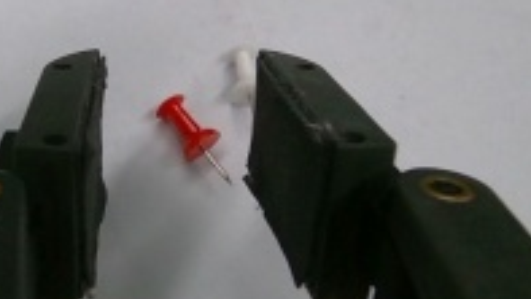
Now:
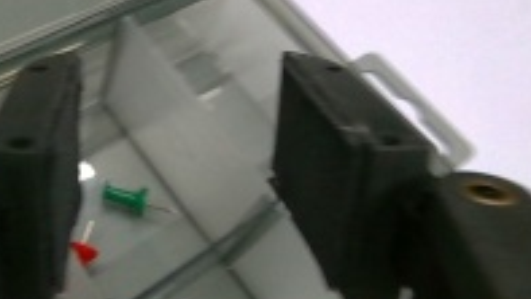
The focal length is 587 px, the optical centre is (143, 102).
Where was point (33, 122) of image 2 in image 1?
on the gripper
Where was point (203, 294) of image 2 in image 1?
out of view
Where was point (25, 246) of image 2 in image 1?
on the gripper
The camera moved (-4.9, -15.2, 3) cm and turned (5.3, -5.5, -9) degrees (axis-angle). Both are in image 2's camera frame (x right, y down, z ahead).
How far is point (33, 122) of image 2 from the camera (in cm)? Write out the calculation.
In image 1: it moves with the camera, so can't triangulate
Depth by eye ≈ 8.3 cm
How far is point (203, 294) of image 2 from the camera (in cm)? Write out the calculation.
In image 1: out of view, so can't triangulate
Depth by eye ≈ 16.2 cm
